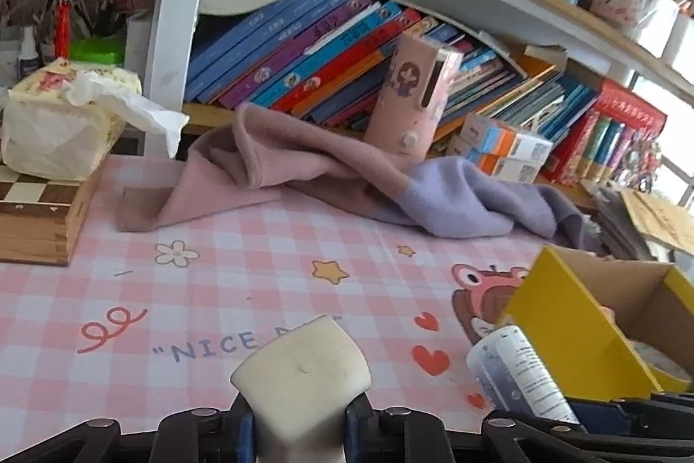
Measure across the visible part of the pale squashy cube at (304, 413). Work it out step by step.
Actual size ≈ 3.8 cm
Edge pixels: (257, 348), (337, 459)
Size in pixels = sqrt((337 - 257)^2 + (459 - 348)^2) = 137 px
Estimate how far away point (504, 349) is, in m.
0.21
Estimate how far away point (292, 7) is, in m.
0.53
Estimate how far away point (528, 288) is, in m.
0.36
